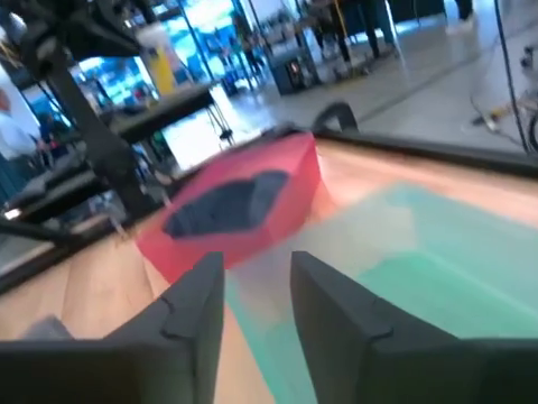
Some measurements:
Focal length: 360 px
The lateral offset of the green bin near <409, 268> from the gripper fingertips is fifteen centimetres to the right.
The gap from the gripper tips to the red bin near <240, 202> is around thirty-three centimetres.
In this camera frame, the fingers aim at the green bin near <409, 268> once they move down.
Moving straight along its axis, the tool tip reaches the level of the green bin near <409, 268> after nineteen centimetres.
